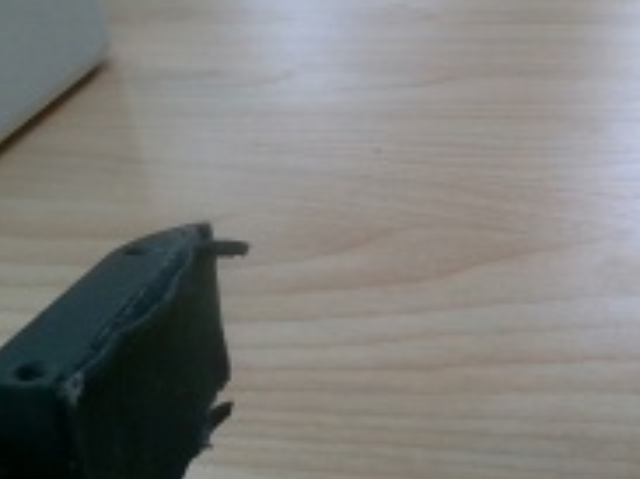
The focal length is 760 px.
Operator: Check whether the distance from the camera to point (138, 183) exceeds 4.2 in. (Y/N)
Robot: Y.
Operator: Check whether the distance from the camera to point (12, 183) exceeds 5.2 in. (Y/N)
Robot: Y.
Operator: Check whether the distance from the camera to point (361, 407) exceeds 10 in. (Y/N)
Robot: N.
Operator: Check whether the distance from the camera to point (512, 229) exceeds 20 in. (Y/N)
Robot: N.
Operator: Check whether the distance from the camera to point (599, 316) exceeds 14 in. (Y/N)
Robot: N.
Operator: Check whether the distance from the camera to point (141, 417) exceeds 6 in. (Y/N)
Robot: N.
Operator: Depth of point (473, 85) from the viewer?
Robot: About 11.0 in.
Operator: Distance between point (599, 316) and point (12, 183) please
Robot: About 7.7 in.
